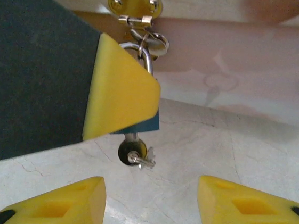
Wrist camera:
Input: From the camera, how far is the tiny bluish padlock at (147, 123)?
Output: 94 millimeters
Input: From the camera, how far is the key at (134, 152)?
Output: 100 millimeters
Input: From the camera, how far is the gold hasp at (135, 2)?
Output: 86 millimeters
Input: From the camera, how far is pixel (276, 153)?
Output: 174 millimeters
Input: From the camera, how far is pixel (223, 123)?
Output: 190 millimeters
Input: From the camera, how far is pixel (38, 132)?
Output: 59 millimeters
